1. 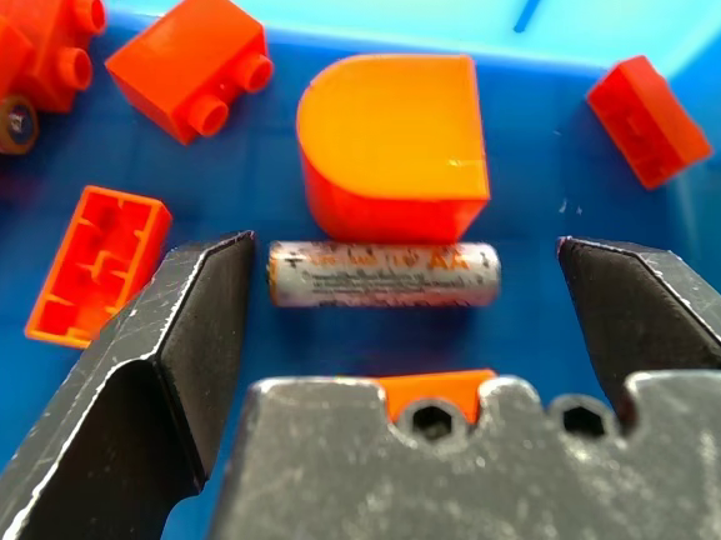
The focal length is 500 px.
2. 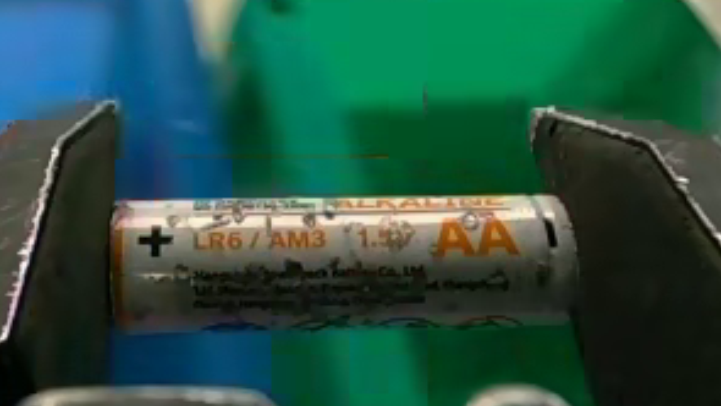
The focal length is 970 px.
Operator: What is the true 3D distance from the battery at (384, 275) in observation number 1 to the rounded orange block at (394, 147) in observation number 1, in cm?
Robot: 3 centimeters
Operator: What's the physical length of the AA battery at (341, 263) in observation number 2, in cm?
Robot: 5 centimeters
